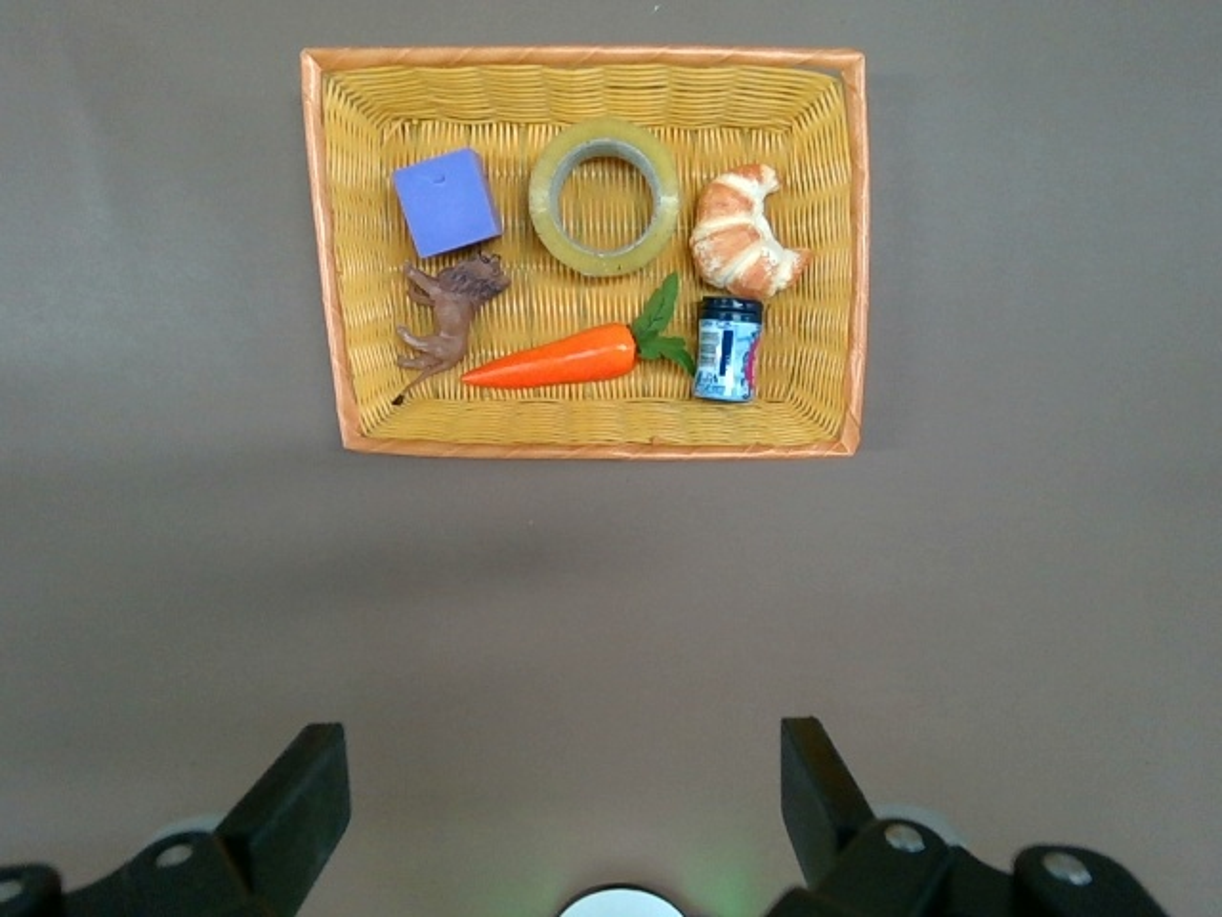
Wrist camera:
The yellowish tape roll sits 0.534 m from the camera.
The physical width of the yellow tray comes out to 0.398 m.
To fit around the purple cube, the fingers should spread 0.063 m.
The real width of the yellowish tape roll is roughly 0.111 m.
